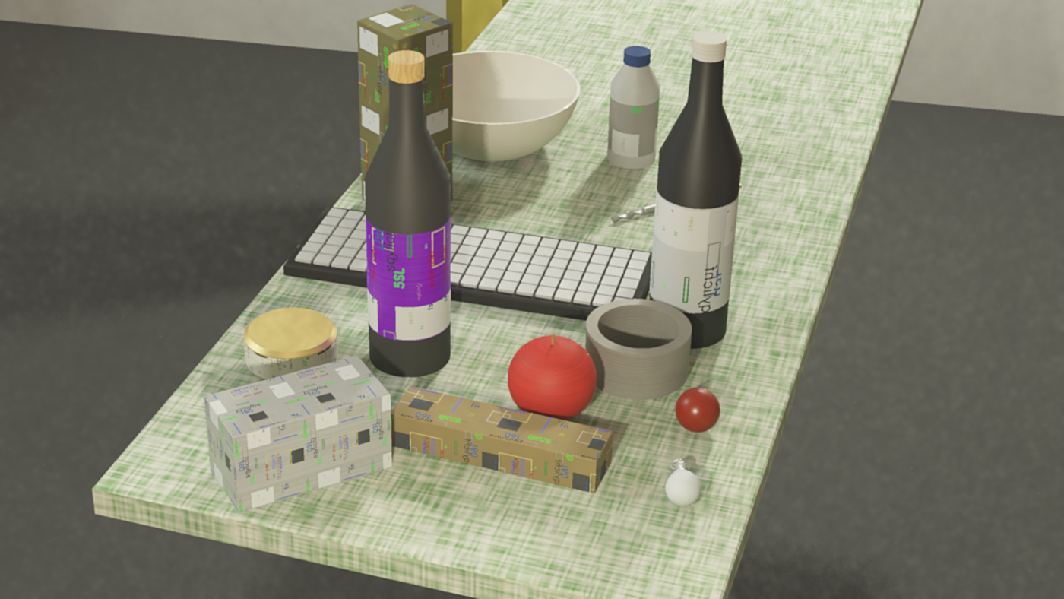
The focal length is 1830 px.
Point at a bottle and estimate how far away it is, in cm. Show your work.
Position in the image: (408, 235)
Edges: (365, 213), (450, 213)
Size in pixels = 450 − 365 = 85 px
Physical size ≈ 7.4 cm
Depth = focal length × physical size ÷ size in pixels = 1830 × 7.4 ÷ 85 = 159.3 cm
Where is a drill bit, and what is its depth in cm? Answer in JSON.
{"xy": [632, 213], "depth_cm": 194.6}
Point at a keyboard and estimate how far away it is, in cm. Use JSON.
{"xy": [489, 267], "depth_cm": 182.0}
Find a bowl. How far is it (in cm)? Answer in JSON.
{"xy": [508, 99], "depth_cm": 214.1}
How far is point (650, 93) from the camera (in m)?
2.006
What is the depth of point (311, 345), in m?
1.656
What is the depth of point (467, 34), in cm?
333.4
